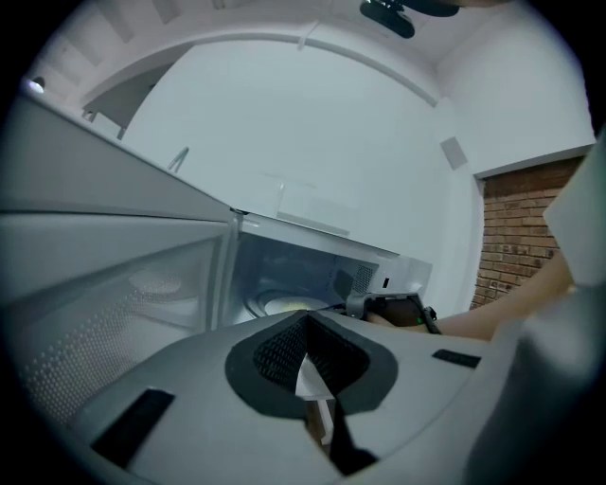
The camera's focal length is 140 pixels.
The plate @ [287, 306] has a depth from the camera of fourteen inches.
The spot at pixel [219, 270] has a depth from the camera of eight inches.
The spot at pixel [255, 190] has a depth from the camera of twenty-two inches.
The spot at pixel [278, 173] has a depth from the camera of twenty-three inches.
